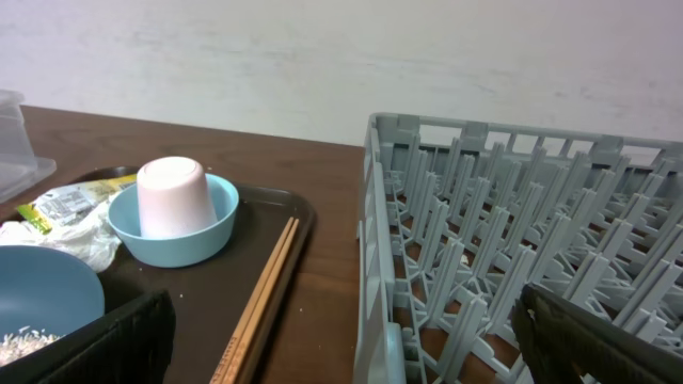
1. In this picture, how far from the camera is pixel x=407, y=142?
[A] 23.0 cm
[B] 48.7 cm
[B]
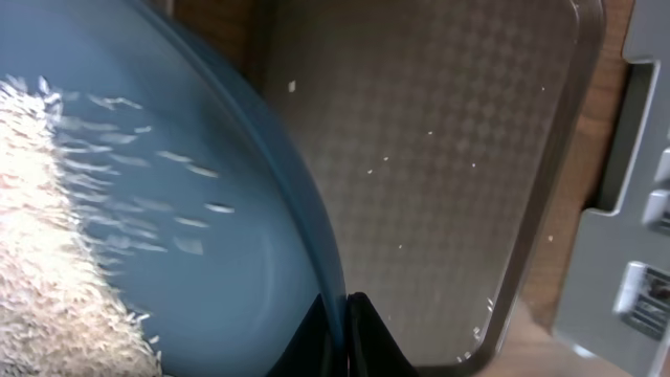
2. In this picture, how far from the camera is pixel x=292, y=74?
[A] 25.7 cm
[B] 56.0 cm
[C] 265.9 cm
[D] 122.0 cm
[A]
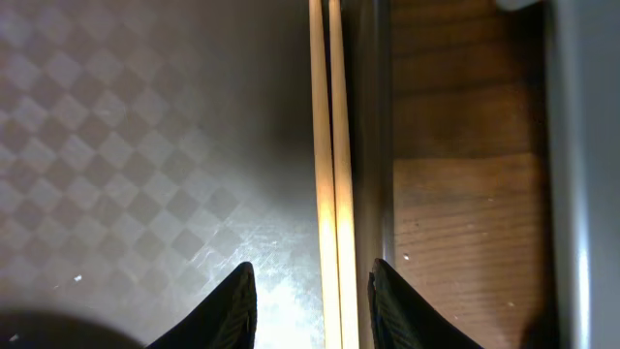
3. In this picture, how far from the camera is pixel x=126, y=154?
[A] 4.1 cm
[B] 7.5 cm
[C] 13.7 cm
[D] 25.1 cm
[C]
